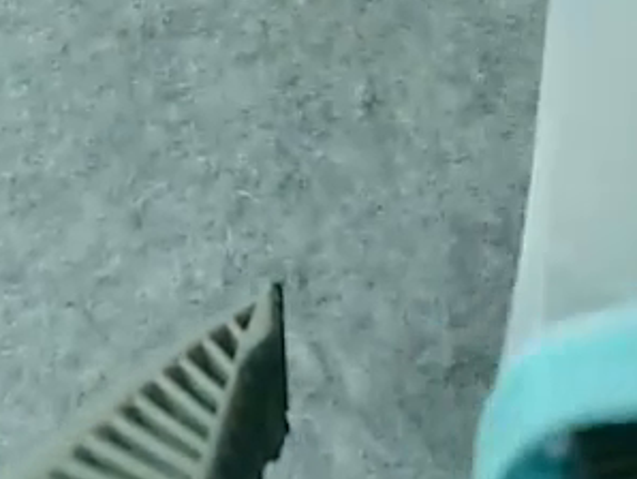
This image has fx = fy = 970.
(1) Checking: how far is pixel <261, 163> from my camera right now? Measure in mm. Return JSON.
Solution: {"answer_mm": 226}
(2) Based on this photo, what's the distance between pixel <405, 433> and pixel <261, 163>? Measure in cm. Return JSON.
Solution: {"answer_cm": 7.0}
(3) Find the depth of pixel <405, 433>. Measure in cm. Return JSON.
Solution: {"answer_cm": 19.7}
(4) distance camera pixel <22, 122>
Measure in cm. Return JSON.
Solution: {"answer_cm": 24.6}
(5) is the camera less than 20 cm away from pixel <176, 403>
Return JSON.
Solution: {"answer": true}
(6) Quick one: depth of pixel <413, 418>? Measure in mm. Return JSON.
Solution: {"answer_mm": 198}
